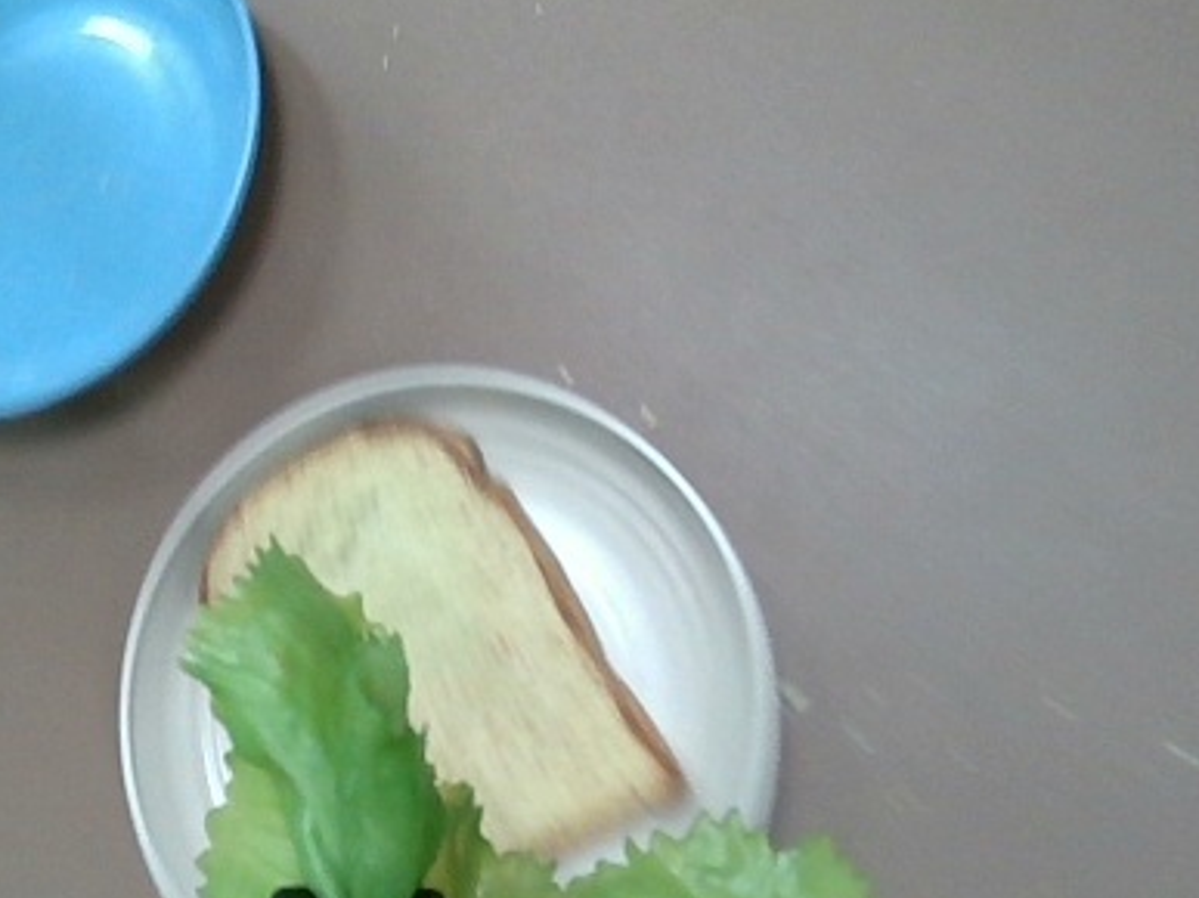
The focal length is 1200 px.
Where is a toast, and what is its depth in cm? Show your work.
Pixel: (395, 515)
Edges: (281, 468), (670, 800)
Apparent size = √((670 - 281)² + (800 - 468)²) = 511 px
True size ≈ 15.2 cm
Depth = focal length × true size / apparent size = 1200 × 15.2 / 511 = 35.7 cm
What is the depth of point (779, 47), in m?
0.371
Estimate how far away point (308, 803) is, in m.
0.165
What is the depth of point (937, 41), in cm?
35.7
